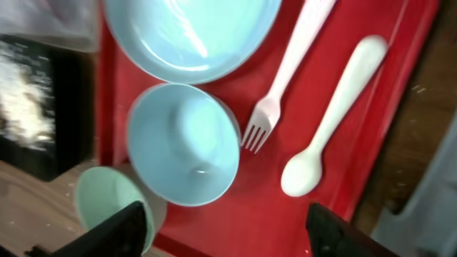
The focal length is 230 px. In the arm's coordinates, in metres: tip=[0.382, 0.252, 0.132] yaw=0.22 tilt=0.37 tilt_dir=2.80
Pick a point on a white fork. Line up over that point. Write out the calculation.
White fork: pixel (255, 131)
Going straight down, the gripper lands at: (272, 131)
Offset right in the image ≈ -0.016 m
Offset up in the image ≈ -0.001 m
Image right, in the arm's axes = (cos(yaw), sin(yaw)) = (cos(0.22), sin(0.22)) = (0.976, 0.218)
Image up, in the arm's axes = (-sin(yaw), cos(yaw)) = (-0.218, 0.976)
Move = offset right × image right + offset up × image up = -0.016 × (0.976, 0.218) + (-0.001) × (-0.218, 0.976) = (-0.015, -0.004) m
Goal = tip + move = (0.382, 0.252) + (-0.015, -0.004) = (0.367, 0.248) m
Length of the move = √((-0.015)² + (-0.004)²) = 0.016 m
Lined up already (within 0.02 m)? 0.016 < 0.02, so yes
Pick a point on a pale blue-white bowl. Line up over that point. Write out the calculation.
Pale blue-white bowl: pixel (188, 39)
Going straight down, the gripper lands at: (272, 131)
Offset right in the image ≈ -0.089 m
Offset up in the image ≈ 0.088 m
Image right, in the arm's axes = (cos(yaw), sin(yaw)) = (cos(0.22), sin(0.22)) = (0.976, 0.218)
Image up, in the arm's axes = (-sin(yaw), cos(yaw)) = (-0.218, 0.976)
Move = offset right × image right + offset up × image up = -0.089 × (0.976, 0.218) + 0.088 × (-0.218, 0.976) = (-0.106, 0.066) m
Goal = tip + move = (0.382, 0.252) + (-0.106, 0.066) = (0.276, 0.318) m
Length of the move = √((-0.106)² + 0.066²) = 0.125 m
Lined up already (within 0.02 m)? 0.125 ≥ 0.02, so no
